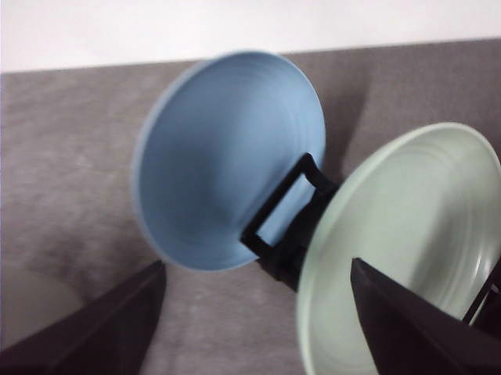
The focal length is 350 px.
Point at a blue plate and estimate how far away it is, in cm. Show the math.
Location: (225, 133)
Edge pixels: (157, 252), (288, 61)
Apparent size = sqrt((288 - 157)^2 + (252 - 61)^2) = 232 px
Physical size: about 19.3 cm
Depth = focal length * physical size / apparent size = 350 * 19.3 / 232 = 29.1 cm
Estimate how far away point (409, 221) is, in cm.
25.6
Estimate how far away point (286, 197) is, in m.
0.381
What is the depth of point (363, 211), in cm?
22.5
